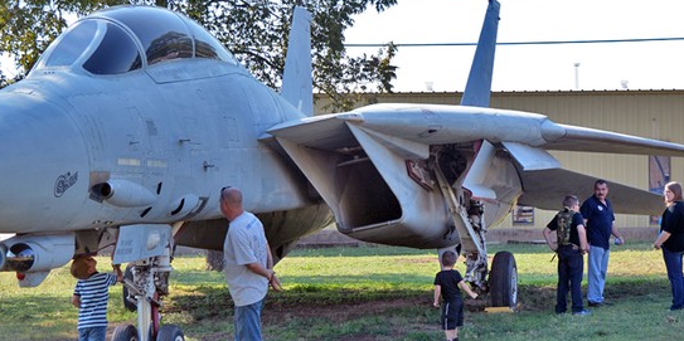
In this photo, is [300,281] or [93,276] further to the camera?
[300,281]

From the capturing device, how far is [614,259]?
25.5m

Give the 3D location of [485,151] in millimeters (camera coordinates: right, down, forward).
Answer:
(1830, -240, 13119)

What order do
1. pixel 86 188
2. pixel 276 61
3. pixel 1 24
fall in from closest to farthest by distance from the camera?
pixel 86 188 < pixel 1 24 < pixel 276 61

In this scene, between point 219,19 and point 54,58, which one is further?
point 219,19

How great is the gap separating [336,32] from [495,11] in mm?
4284

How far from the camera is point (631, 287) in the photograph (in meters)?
16.9

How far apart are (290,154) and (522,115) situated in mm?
3611

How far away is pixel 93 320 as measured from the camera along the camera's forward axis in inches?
319

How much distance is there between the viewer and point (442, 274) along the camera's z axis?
10.3 metres

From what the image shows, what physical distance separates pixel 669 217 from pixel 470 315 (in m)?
2.83

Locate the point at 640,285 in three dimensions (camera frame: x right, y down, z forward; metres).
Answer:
(5.08, 1.95, 17.43)

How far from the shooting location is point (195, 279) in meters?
21.9

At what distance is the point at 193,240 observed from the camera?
13046 mm

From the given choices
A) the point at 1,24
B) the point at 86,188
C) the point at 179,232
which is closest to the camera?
the point at 86,188

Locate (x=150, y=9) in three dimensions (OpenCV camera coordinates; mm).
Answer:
(-1838, -1547, 9940)

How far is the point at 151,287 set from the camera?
9.13m

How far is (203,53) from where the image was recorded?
10600 mm

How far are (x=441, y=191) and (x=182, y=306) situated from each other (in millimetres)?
4609

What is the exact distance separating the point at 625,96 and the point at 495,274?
25.7 m

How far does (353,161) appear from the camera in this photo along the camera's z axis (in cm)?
1308

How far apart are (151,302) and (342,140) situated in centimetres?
389
